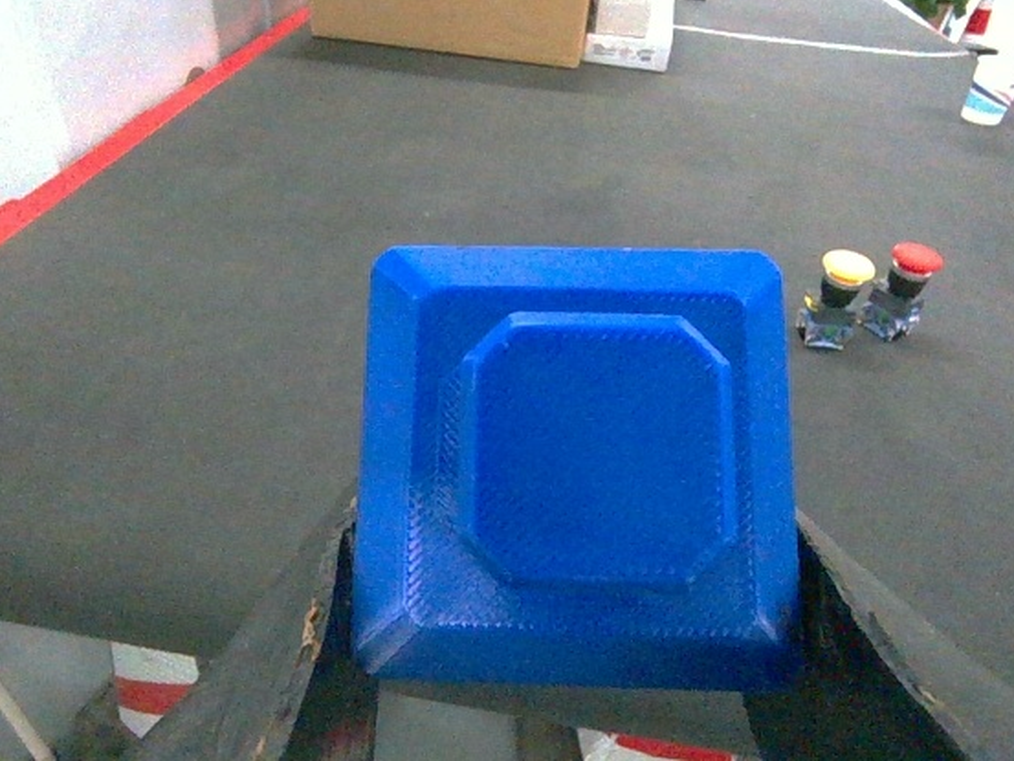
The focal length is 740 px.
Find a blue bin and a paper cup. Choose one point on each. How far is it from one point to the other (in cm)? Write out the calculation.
Blue bin: at (574, 503), depth ≈ 7.3 cm
Paper cup: at (1000, 74), depth ≈ 110.4 cm
Offset across the image ≈ 87.3 cm
Depth offset = 110.4 − 7.3 = 103.1 cm
Total distance = √(offset across the image² + depth offset²) = √(87.3² + 103.1²) = 135.1 cm
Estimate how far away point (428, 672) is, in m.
0.073
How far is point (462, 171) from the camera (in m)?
0.886
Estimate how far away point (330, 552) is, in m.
0.074
